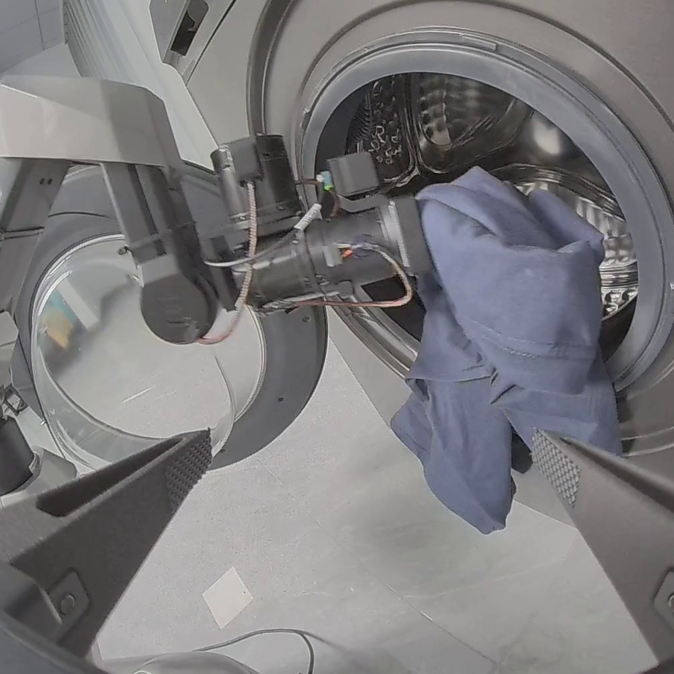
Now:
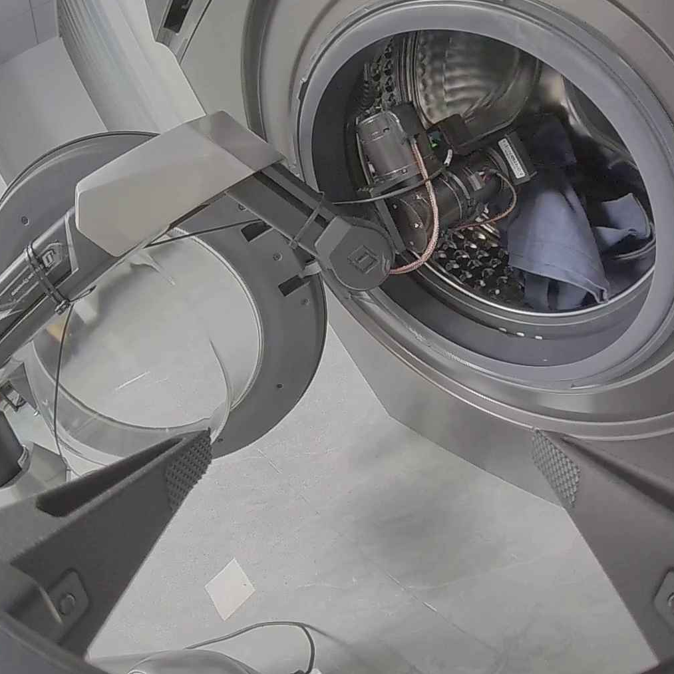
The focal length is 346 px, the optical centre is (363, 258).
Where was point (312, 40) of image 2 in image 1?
[314, 73]
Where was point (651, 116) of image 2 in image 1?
[633, 161]
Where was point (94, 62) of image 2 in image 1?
[100, 70]
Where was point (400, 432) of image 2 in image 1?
[398, 444]
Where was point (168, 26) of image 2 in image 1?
[175, 49]
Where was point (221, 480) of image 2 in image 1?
[222, 489]
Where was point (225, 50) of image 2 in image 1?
[231, 76]
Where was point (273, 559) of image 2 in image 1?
[273, 567]
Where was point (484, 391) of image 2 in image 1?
hidden
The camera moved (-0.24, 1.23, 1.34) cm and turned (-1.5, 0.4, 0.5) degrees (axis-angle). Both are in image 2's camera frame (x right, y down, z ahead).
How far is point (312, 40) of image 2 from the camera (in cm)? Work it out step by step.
In image 1: (314, 73)
Lens distortion: too large to triangulate
Estimated depth ≈ 22.5 cm
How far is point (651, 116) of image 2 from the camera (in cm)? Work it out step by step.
In image 1: (633, 161)
Lens distortion: too large to triangulate
Estimated depth ≈ 11.4 cm
